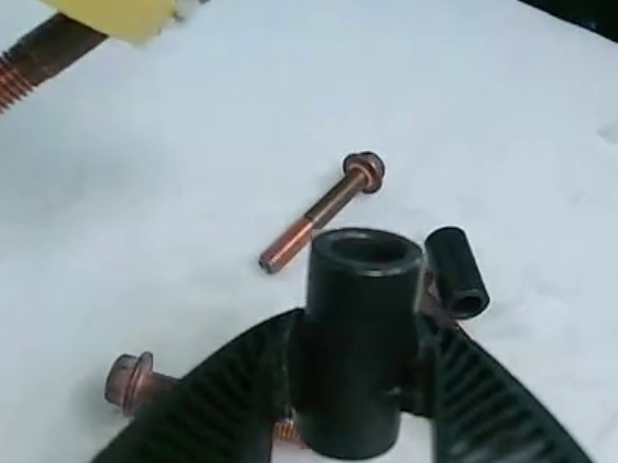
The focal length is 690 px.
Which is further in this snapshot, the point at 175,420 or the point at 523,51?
the point at 523,51

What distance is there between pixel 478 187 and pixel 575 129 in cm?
7.9

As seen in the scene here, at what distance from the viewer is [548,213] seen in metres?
0.305

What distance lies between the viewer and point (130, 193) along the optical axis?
0.298 meters

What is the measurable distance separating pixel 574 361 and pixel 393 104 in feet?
0.549

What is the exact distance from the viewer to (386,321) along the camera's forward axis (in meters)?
0.103

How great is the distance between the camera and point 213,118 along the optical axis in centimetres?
34.3

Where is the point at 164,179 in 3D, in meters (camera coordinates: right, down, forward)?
(-0.063, -0.023, 0.306)

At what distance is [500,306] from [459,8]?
250mm

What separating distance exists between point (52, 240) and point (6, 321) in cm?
4.1

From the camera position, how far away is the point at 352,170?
0.289 m

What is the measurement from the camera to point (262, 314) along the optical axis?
255 millimetres

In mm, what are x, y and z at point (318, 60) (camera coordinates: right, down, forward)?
(6, -95, 385)

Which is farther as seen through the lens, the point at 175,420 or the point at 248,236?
the point at 248,236

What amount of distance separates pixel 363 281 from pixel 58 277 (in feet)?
0.621

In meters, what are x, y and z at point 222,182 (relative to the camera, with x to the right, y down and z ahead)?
(-0.038, -0.022, 0.308)

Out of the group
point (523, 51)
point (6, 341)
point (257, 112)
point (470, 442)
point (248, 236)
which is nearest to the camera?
point (470, 442)

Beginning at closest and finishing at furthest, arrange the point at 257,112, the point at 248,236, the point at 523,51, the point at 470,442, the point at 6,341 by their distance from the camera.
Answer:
the point at 470,442
the point at 6,341
the point at 248,236
the point at 257,112
the point at 523,51

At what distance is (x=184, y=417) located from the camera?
0.319 feet

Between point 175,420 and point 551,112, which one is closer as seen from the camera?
point 175,420

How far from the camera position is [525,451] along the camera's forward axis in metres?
0.089

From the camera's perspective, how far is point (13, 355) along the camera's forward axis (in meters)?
0.235

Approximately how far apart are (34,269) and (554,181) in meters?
0.227
